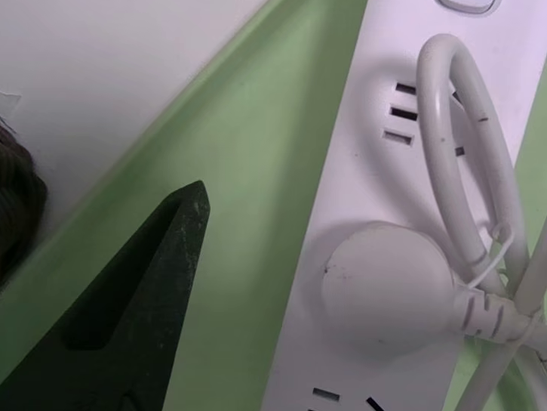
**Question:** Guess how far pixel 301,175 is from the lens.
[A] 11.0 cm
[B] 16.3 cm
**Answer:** [B] 16.3 cm

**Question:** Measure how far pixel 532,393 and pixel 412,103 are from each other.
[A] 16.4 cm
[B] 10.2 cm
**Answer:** [B] 10.2 cm

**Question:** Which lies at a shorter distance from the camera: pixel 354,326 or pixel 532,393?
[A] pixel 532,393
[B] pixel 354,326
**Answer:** [B] pixel 354,326

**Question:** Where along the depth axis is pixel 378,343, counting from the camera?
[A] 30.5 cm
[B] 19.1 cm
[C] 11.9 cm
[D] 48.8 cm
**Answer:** [C] 11.9 cm

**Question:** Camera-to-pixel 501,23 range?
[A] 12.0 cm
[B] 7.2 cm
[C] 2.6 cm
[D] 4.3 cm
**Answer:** [A] 12.0 cm

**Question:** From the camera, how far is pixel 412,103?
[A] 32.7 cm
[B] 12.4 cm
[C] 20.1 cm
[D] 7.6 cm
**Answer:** [B] 12.4 cm

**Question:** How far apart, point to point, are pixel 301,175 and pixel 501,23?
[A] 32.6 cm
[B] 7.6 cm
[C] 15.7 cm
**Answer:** [B] 7.6 cm

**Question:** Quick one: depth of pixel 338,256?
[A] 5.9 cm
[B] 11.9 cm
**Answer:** [B] 11.9 cm

